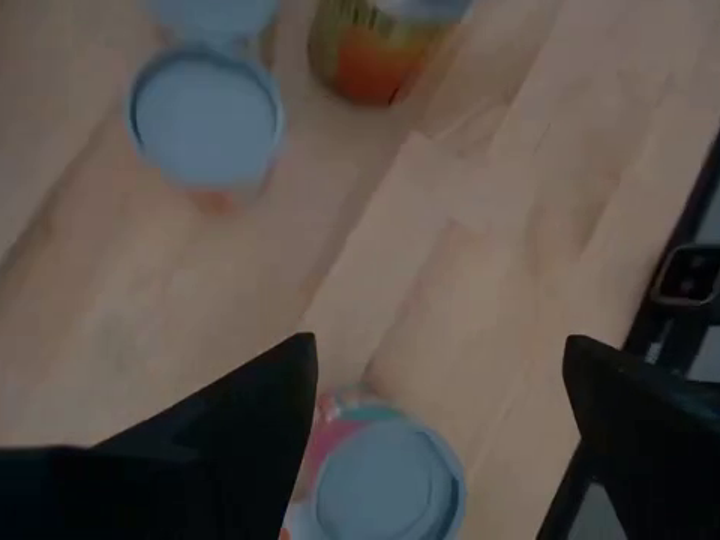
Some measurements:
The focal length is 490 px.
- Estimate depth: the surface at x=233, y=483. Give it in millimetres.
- 66 mm
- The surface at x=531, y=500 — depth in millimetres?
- 295 mm
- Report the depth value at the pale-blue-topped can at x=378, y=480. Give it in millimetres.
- 197 mm
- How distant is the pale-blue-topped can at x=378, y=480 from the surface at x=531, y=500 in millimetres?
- 152 mm
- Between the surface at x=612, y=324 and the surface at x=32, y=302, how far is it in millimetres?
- 334 mm
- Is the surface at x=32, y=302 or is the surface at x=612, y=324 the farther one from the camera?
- the surface at x=612, y=324
